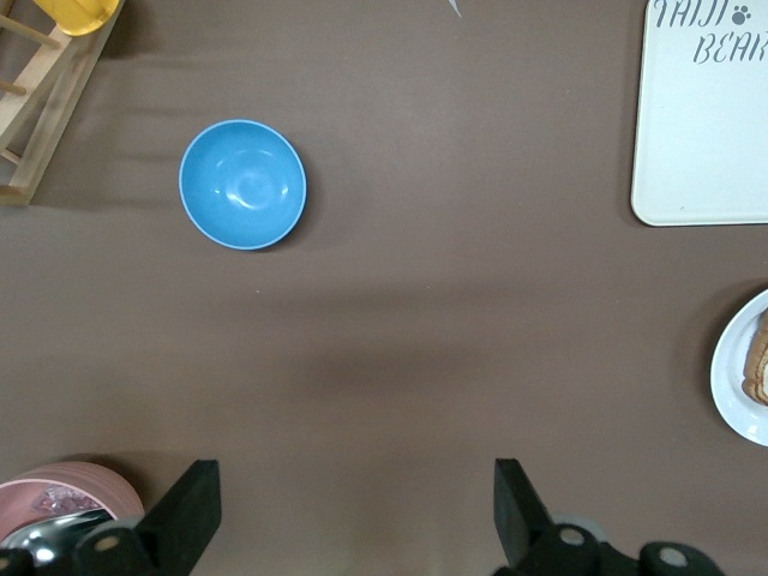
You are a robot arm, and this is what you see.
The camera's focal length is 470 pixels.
the blue bowl at x=241, y=173 relative offset (hand frame) (millimeters; count right and down and forward as positive):
(-154, -164, +369)
